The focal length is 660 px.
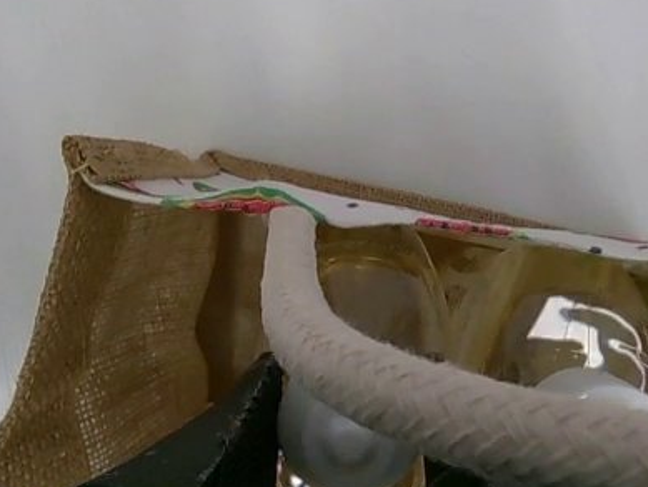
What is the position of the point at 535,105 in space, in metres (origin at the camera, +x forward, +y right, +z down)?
(0.309, 0.101, -0.066)

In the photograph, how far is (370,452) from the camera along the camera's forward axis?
0.122 m

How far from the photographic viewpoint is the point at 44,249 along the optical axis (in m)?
0.314

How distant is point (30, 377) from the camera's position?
16.9cm

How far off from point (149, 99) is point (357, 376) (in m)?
0.263

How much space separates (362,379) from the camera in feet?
0.255

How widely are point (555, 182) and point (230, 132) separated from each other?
0.512 ft

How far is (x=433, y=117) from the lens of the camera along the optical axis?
0.310 meters

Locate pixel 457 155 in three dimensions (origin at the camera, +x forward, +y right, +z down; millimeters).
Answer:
(309, 64, -41)

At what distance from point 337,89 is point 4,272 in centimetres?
17.8

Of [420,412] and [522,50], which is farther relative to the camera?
[522,50]

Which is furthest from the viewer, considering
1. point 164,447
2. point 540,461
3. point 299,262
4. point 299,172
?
point 299,172

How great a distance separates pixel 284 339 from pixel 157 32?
260 millimetres

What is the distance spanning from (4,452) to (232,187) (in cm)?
9.0

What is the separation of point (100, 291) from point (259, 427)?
9.3 centimetres

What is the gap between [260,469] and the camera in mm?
106

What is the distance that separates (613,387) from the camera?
0.432ft

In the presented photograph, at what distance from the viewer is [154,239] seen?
0.667 ft

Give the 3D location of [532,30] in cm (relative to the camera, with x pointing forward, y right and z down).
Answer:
(31.0, 10.0, -10.1)

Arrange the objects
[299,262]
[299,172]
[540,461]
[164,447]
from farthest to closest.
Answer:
[299,172] → [299,262] → [164,447] → [540,461]

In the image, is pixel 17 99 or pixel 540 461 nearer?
pixel 540 461

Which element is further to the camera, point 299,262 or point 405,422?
point 299,262

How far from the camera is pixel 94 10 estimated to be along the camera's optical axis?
1.033 feet
